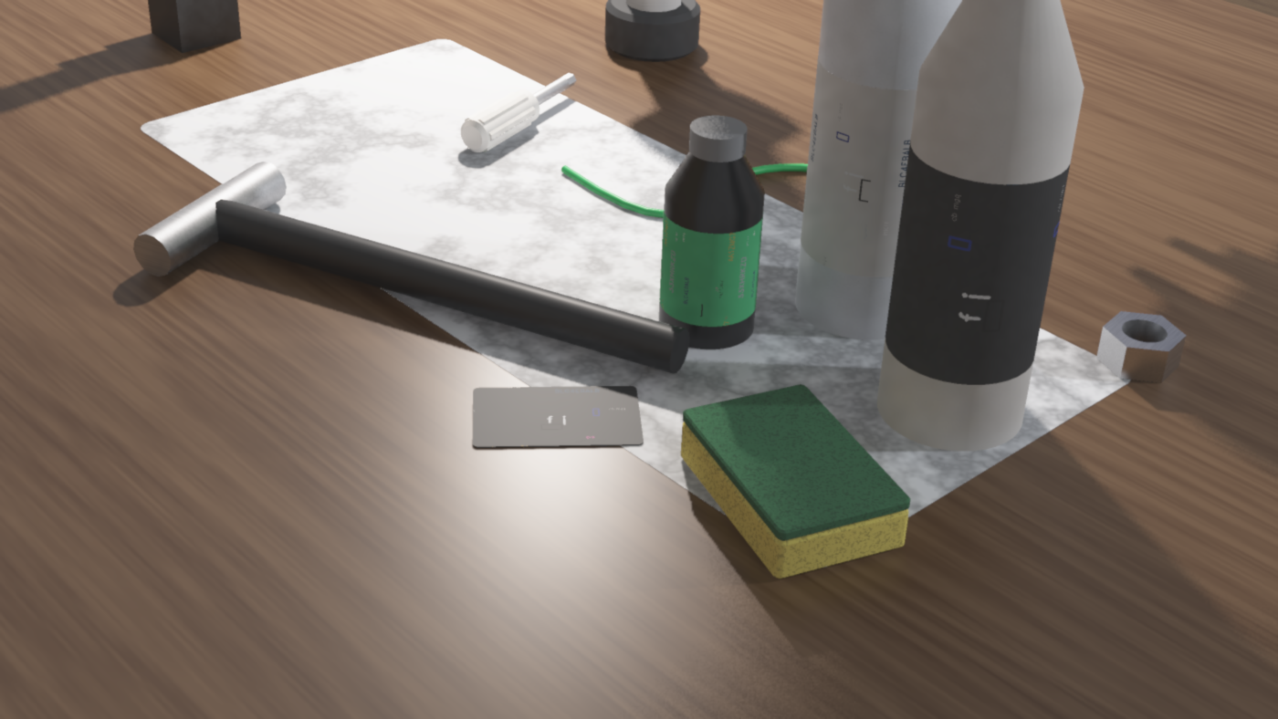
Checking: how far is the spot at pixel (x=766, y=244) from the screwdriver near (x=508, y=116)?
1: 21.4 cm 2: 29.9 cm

1

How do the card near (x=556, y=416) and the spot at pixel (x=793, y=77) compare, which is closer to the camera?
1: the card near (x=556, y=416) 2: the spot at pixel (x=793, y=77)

1

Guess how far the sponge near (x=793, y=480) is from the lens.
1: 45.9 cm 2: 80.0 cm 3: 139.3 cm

2

